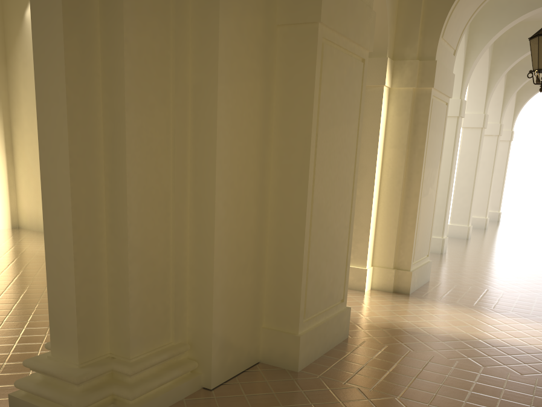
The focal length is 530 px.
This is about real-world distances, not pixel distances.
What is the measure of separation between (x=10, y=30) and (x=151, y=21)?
39.0 ft

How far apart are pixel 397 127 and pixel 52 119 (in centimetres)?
656

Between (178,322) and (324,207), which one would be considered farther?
(324,207)

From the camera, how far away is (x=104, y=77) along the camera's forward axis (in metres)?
4.48

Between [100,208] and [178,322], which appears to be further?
[178,322]

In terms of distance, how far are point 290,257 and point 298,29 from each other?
7.41 ft

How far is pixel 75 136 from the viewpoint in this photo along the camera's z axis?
4.30 m

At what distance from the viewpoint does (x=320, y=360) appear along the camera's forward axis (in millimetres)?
6074

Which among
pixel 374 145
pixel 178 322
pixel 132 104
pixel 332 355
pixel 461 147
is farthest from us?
pixel 461 147

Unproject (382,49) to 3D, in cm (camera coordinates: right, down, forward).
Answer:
(186, -251, 933)

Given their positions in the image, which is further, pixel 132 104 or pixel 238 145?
pixel 238 145

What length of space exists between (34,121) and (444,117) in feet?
33.8

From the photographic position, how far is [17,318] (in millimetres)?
7109

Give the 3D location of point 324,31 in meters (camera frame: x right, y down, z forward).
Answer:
(0.53, -1.66, 5.57)

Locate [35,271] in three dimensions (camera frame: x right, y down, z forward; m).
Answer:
(-4.41, 1.27, 9.90)

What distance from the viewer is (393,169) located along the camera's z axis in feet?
31.5

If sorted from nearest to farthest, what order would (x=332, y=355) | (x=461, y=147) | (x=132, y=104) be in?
(x=132, y=104) → (x=332, y=355) → (x=461, y=147)

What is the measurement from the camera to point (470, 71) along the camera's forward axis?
1406 cm

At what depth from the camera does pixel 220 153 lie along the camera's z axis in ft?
16.3

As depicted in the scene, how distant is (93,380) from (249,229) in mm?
2115

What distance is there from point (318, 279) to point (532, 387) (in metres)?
2.64

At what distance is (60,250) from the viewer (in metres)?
4.39

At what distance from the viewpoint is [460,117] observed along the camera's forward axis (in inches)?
561
